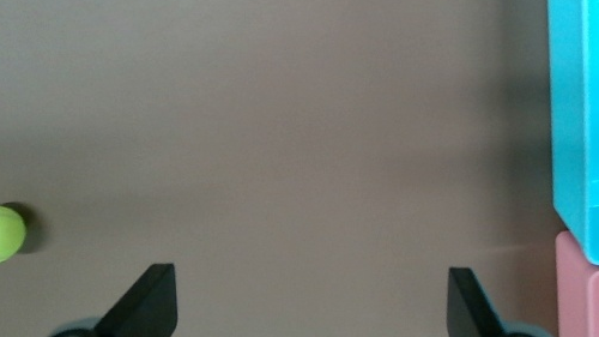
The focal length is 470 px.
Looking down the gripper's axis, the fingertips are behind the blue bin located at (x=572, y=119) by 275mm.
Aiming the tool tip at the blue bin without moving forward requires 227mm right and 18mm up.
